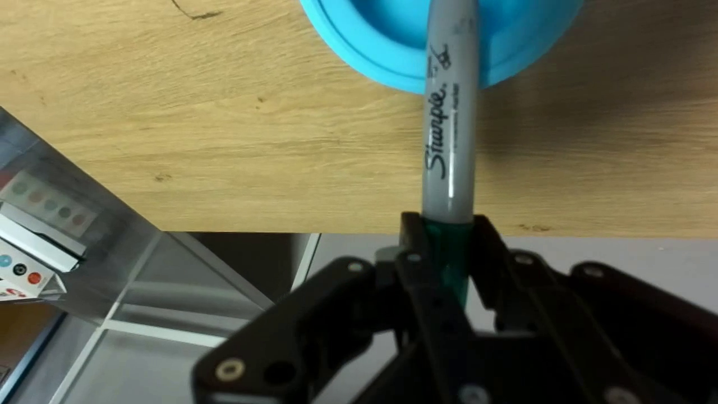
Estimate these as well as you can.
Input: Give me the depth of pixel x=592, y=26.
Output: Maybe 21.7 centimeters.
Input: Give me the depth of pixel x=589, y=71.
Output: Maybe 23.8 centimeters.
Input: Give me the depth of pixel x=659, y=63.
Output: Maybe 22.5 centimeters.
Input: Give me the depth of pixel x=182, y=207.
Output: Maybe 49.4 centimeters.
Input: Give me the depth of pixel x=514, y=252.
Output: Maybe 13.2 centimeters.
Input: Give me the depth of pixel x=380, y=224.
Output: Maybe 41.8 centimeters.
